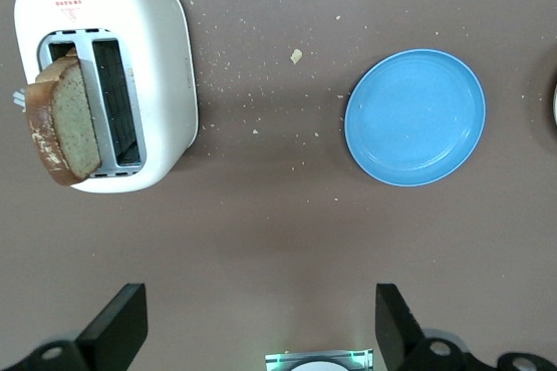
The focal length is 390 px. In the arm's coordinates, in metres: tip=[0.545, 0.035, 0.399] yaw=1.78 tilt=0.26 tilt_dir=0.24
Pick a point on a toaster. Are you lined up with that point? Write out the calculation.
Toaster: pixel (121, 20)
Where the gripper would land: (276, 91)
Error right in the image ≈ -0.140 m
Error up in the image ≈ 0.103 m
Image right, in the arm's axes = (cos(yaw), sin(yaw)) = (cos(1.78), sin(1.78)) = (-0.208, 0.978)
Image up, in the arm's axes = (-sin(yaw), cos(yaw)) = (-0.978, -0.208)
Move = error right * image right + error up * image up = -0.140 * (-0.208, 0.978) + 0.103 * (-0.978, -0.208) = (-0.072, -0.158) m
Goal = tip + move = (0.545, 0.035) + (-0.072, -0.158) = (0.473, -0.123) m
Distance to move = sqrt((-0.072)^2 + (-0.158)^2) = 0.174 m
Lined up (within 0.02 m)? 0.174 >= 0.02, so no
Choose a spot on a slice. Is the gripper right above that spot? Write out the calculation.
Slice: pixel (57, 107)
Where the gripper would land: (276, 91)
Error right in the image ≈ -0.183 m
Error up in the image ≈ 0.036 m, after correcting for the viewing angle (in raw pixels, the point is below the landing spot)
Image right, in the arm's axes = (cos(yaw), sin(yaw)) = (cos(1.78), sin(1.78)) = (-0.208, 0.978)
Image up, in the arm's axes = (-sin(yaw), cos(yaw)) = (-0.978, -0.208)
Move = error right * image right + error up * image up = -0.183 * (-0.208, 0.978) + 0.036 * (-0.978, -0.208) = (0.003, -0.186) m
Goal = tip + move = (0.545, 0.035) + (0.003, -0.186) = (0.548, -0.151) m
Distance to move = sqrt(0.003^2 + (-0.186)^2) = 0.186 m
Lined up (within 0.02 m)? 0.186 >= 0.02, so no
